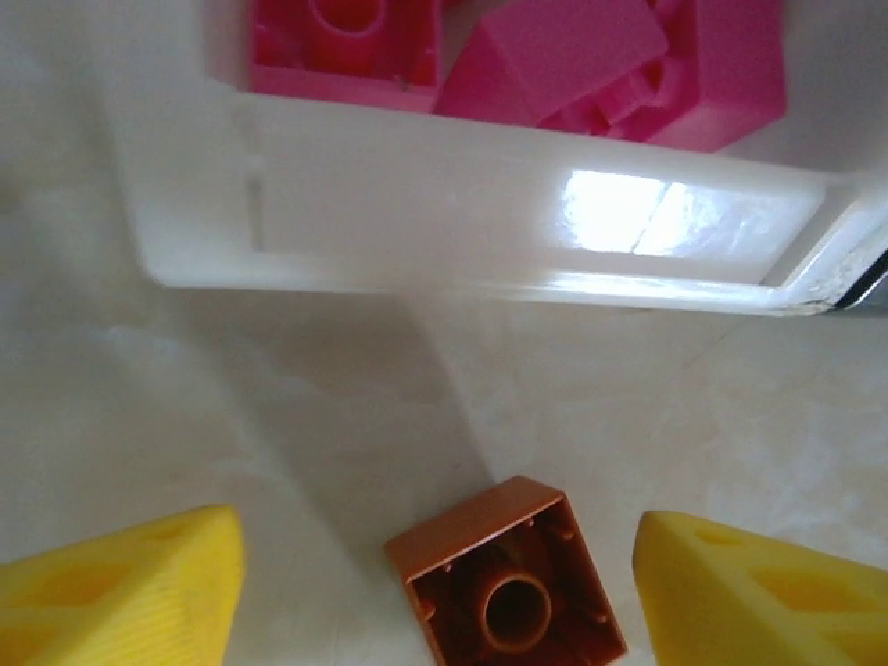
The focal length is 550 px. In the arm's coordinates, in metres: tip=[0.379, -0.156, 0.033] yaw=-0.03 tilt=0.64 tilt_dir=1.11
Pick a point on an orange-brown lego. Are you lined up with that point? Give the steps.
Orange-brown lego: at (507, 590)
Spot straight below the gripper: (438, 536)
Gap right in the picture ~ 0.013 m
Gap up in the picture ~ -0.012 m
Picture right, in the arm's axes = (cos(yaw), sin(yaw)) = (cos(-0.03), sin(-0.03)) = (1.000, -0.030)
Picture up, in the arm's axes = (-sin(yaw), cos(yaw)) = (0.030, 1.000)
Move = gap right * picture right + gap up * picture up = 0.013 * (1.000, -0.030) + (-0.012) * (0.030, 1.000) = (0.013, -0.012) m
Target = tip + move = (0.379, -0.156) + (0.013, -0.012) = (0.392, -0.168) m
Distance to move = sqrt(0.013**2 + (-0.012)**2) = 0.018 m
Lined up (within 0.02 m)? 0.018 < 0.02, so yes
